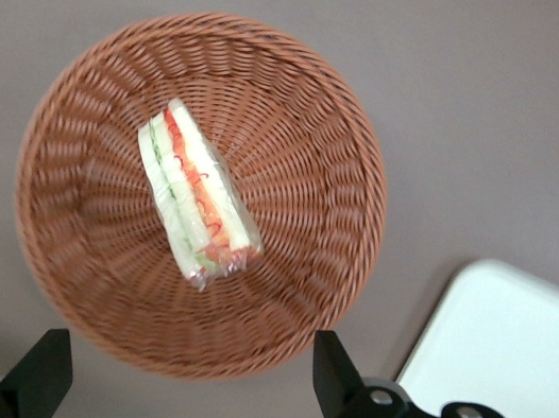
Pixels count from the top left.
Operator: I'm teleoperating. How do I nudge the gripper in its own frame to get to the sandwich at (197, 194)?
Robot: Go 0.7 cm left, 4.0 cm up and 12.1 cm forward.
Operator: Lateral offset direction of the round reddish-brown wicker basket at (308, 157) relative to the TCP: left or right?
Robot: My answer: right.
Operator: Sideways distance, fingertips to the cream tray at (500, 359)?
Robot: 27.8 cm right or so.
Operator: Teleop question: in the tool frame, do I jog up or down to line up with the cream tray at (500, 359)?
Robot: Move down.
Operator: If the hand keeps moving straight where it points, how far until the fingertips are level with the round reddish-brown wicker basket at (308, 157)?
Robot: It's 21.0 cm.
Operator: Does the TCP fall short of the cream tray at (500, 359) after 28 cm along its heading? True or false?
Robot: false
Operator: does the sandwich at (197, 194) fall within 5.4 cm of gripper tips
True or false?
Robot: false
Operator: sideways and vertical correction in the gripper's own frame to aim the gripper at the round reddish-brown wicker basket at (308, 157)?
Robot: Move 8.6 cm right and 6.0 cm up.
